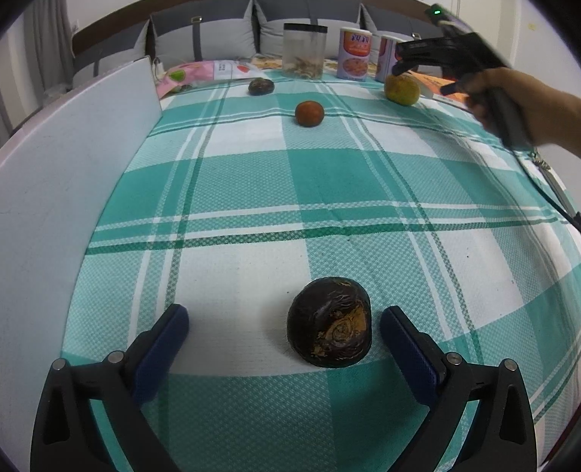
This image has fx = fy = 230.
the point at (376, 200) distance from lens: 16.4 centimetres
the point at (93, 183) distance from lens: 14.1 centimetres
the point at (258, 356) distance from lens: 9.9 centimetres
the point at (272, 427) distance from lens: 7.7 centimetres
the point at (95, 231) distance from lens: 14.3 centimetres
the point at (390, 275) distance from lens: 12.6 centimetres
